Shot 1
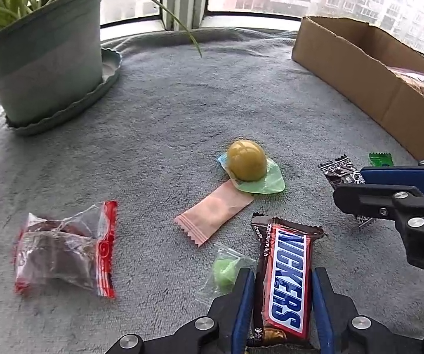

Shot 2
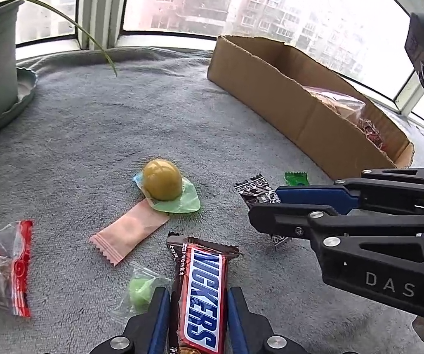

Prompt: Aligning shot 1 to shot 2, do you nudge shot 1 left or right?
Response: left

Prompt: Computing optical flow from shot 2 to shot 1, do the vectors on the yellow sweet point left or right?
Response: right

